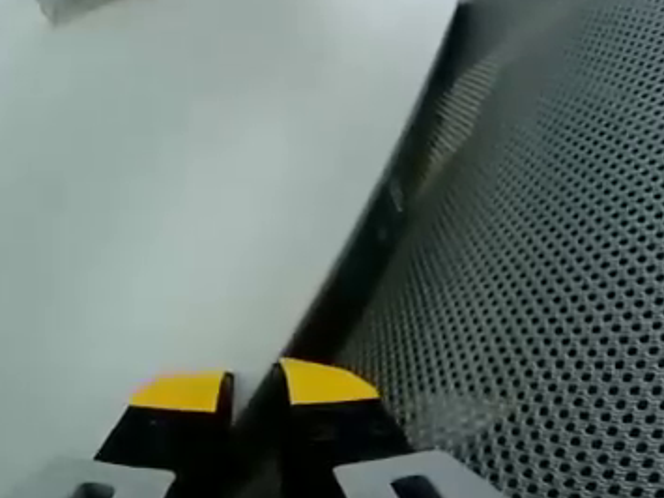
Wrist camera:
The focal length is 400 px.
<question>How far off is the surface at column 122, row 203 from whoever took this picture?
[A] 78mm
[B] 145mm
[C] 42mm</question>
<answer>B</answer>
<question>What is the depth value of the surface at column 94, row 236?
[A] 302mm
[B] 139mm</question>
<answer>B</answer>
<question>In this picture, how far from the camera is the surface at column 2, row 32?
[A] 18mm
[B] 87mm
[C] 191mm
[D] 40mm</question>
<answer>C</answer>
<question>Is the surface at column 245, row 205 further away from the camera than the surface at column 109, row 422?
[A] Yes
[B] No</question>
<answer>A</answer>
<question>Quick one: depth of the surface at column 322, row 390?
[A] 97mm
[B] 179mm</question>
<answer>A</answer>
